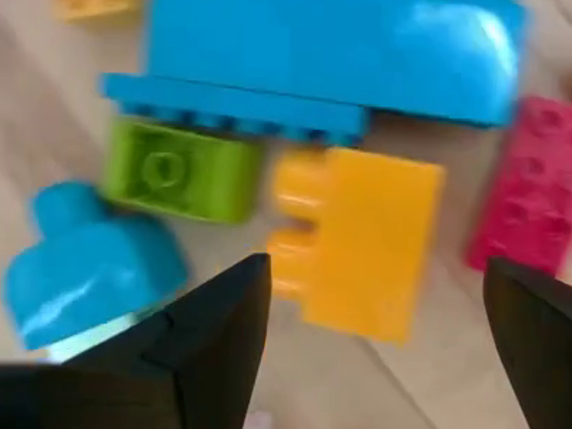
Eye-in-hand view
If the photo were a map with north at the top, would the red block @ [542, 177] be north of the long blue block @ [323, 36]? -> No
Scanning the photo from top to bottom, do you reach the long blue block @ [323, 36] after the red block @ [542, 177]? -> No
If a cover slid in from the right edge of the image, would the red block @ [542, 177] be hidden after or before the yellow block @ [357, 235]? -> Before
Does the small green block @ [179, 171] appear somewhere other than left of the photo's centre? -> No
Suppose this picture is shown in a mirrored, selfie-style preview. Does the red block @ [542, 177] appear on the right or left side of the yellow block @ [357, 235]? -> Left
